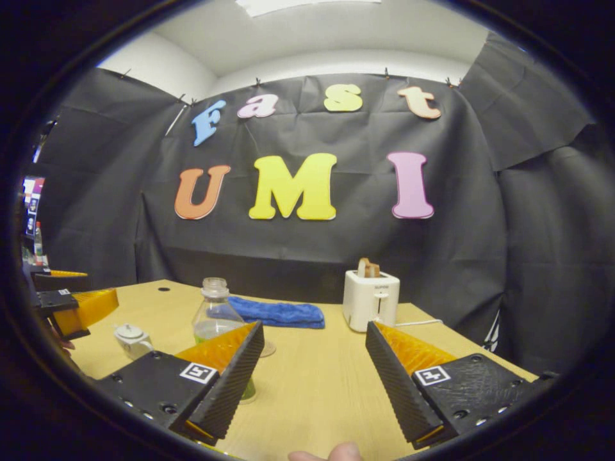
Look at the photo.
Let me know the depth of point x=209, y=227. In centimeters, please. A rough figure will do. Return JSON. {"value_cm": 86}
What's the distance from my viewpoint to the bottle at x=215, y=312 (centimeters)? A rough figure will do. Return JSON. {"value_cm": 19}
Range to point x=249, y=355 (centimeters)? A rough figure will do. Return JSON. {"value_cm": 10}
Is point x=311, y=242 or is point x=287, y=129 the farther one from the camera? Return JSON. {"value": "point x=287, y=129"}
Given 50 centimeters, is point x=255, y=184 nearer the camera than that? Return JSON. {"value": false}
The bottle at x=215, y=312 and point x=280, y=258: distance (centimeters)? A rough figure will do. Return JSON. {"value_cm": 59}
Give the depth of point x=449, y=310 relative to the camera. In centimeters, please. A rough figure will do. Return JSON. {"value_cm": 61}
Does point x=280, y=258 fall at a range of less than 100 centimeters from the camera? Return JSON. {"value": true}
